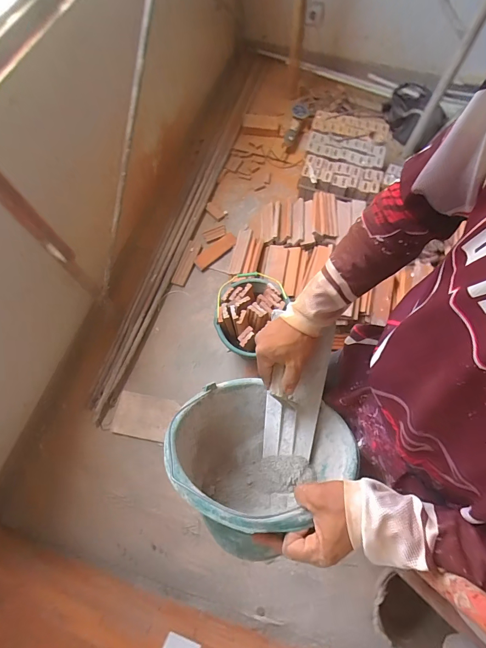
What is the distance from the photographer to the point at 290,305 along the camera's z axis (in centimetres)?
48.5

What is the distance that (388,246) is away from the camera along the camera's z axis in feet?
1.418

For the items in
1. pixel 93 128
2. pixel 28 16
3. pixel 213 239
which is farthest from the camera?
pixel 213 239

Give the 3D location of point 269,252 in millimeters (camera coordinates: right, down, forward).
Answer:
(114, -307, 1439)

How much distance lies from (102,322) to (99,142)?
642mm

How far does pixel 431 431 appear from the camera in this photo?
322mm

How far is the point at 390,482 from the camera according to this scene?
0.445 metres

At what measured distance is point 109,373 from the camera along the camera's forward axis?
1320mm

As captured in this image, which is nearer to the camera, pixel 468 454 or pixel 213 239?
pixel 468 454

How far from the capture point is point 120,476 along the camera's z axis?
3.964 feet

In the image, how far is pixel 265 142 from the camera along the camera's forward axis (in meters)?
1.738

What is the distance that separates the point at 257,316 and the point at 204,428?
0.679 m

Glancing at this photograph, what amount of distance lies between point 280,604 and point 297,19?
8.400 ft

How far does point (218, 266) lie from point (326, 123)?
2.730ft

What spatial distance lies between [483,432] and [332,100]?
2130mm

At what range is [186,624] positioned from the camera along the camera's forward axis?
0.973 metres

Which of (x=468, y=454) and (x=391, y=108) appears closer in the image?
(x=468, y=454)

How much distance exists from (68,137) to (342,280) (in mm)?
1094

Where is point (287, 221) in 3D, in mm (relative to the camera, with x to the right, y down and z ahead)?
(195, -445, 1461)

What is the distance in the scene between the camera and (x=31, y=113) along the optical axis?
3.001 feet

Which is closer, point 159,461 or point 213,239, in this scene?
point 159,461

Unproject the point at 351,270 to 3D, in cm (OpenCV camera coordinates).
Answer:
(14.5, -7.1, 44.6)

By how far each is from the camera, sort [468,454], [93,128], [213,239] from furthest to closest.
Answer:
[213,239] → [93,128] → [468,454]
